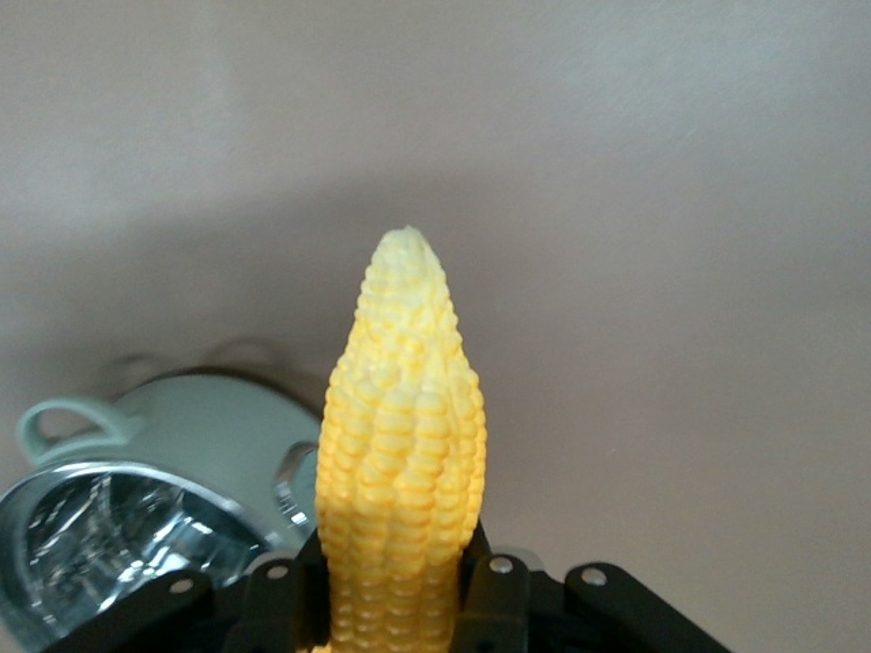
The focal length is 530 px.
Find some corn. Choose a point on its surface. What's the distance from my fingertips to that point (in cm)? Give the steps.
Where the fingertips would meet: at (404, 520), depth ~ 16.4 cm
Corn: at (403, 434), depth ~ 11.6 cm
Ahead = object depth - fingertip depth = 11.6 - 16.4 = -4.8 cm
Right of the fingertips ~ 0.3 cm
Down from the fingertips ~ -3.6 cm
Distance = sqrt(ahead**2 + right**2 + down**2) = sqrt((-4.8)**2 + 0.3**2 + (-3.6)**2) = 6.0 cm
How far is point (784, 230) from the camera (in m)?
0.347
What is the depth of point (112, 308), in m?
0.429
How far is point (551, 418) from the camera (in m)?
0.417
